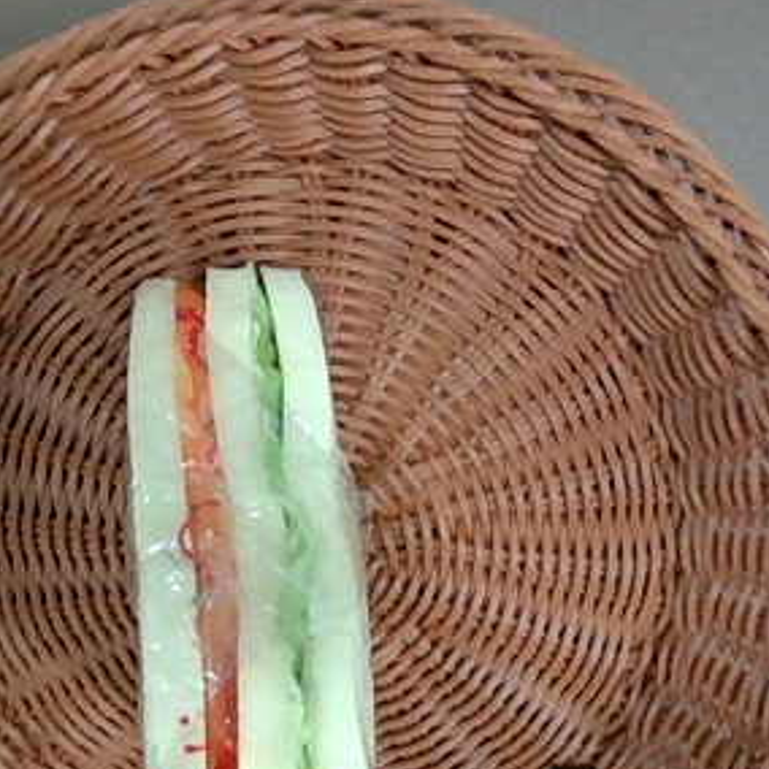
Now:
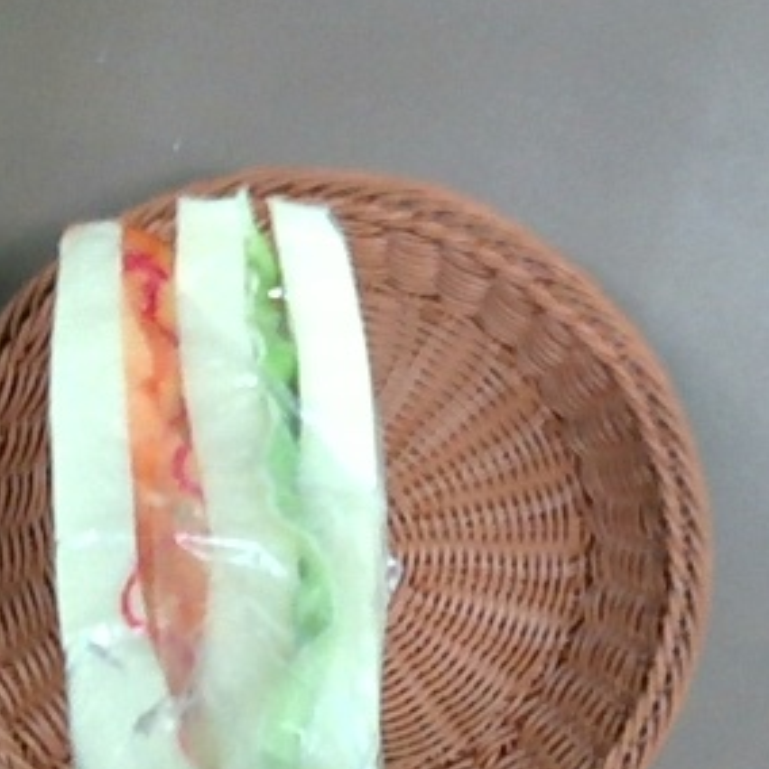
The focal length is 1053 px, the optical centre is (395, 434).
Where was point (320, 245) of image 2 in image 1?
moved
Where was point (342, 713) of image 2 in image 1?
moved
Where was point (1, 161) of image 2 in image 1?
out of view
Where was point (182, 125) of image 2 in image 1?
out of view
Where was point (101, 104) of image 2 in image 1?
out of view
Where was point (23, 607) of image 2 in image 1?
out of view
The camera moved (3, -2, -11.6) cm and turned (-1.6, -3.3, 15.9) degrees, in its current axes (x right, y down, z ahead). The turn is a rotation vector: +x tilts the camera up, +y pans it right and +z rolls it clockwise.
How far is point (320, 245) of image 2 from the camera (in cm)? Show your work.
In image 1: it moved, so can't triangulate
Depth by eye ≈ 17.6 cm
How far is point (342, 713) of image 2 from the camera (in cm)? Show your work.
In image 1: it moved, so can't triangulate
Depth by eye ≈ 14.7 cm
